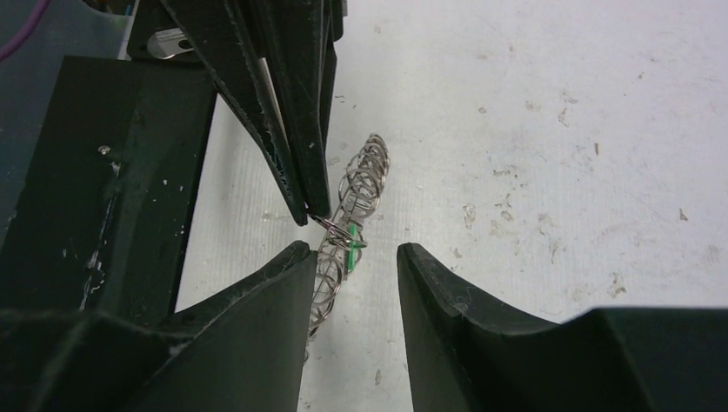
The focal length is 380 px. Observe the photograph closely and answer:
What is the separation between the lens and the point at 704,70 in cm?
37.3

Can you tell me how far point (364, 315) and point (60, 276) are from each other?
233 millimetres

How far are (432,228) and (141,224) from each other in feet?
0.768

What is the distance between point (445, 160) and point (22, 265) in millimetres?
345

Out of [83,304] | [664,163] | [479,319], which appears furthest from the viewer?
[664,163]

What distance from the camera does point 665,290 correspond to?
31.1 centimetres

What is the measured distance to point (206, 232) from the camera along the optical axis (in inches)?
11.84

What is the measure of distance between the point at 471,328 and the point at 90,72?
0.395m

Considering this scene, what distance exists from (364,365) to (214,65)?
0.780 ft

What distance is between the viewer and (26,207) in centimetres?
29.4

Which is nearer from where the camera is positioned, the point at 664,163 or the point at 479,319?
the point at 479,319

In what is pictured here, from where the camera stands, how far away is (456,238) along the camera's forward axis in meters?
0.312

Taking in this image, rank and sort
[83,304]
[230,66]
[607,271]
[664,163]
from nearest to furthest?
[230,66]
[83,304]
[607,271]
[664,163]

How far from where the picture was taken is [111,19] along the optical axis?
345 millimetres

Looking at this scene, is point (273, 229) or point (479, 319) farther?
point (273, 229)

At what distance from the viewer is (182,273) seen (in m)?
0.292

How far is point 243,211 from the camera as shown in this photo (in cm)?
30.7

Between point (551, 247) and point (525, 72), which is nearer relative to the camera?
point (551, 247)

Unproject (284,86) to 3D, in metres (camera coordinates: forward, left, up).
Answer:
(0.118, 0.025, 0.037)

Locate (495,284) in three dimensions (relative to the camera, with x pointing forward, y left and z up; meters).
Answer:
(0.303, -0.105, -0.063)

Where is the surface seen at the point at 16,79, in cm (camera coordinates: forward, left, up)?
(32.4, 30.2, 11.0)

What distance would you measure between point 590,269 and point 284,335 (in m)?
0.299

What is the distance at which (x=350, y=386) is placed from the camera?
0.276m
